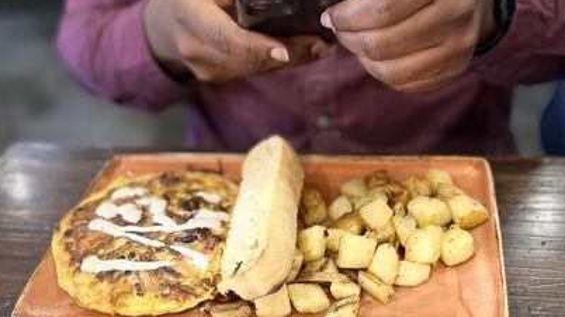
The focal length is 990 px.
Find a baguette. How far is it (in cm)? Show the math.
Position in the image: (263, 222)
Endpoints: (248, 299), (280, 138)
Size in the image = √((280 − 248)² + (299 − 138)²) = 164 px
True size ≈ 13.0 cm
Depth = focal length × true size / size in the image = 990 × 13.0 / 164 = 78.5 cm
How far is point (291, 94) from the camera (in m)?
1.013
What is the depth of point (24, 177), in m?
0.958
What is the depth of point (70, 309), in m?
0.785
